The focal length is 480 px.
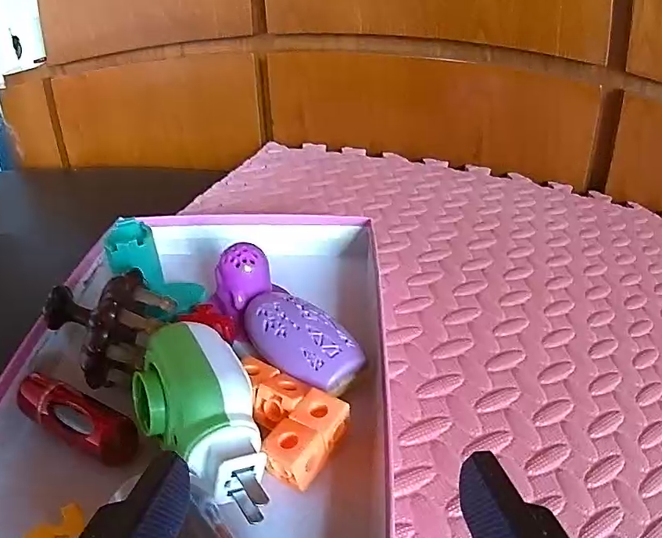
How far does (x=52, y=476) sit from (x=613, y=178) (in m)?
0.543

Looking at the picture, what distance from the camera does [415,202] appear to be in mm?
416

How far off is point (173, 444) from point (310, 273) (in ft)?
0.567

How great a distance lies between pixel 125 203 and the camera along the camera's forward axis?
504 mm

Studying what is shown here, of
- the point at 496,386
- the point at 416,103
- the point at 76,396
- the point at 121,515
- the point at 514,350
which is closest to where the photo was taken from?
the point at 121,515

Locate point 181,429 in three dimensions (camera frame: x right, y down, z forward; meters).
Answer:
(-0.055, 0.058, 0.164)

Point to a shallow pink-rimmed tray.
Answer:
[377, 407]

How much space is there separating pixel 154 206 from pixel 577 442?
45.0 centimetres

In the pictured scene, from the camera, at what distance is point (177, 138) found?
1.989 ft

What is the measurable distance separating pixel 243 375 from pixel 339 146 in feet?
1.322

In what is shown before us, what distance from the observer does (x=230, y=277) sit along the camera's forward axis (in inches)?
10.18

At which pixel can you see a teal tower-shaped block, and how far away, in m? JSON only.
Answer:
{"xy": [135, 251], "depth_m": 0.246}

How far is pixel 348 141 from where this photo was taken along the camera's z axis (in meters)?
0.534

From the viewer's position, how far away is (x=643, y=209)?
43.4 centimetres

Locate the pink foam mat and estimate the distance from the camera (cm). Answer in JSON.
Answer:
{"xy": [608, 368], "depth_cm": 24.9}

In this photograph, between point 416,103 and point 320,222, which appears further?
point 416,103

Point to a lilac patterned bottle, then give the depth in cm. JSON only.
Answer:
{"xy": [307, 341], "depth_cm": 22.6}

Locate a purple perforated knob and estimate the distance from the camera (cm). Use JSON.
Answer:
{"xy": [241, 270], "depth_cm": 25.8}

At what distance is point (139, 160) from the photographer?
2.120 ft

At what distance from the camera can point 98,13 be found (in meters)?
0.536

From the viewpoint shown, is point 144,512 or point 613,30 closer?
point 144,512

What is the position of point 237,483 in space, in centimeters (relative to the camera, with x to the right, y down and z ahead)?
(-3.5, 7.9, 16.4)
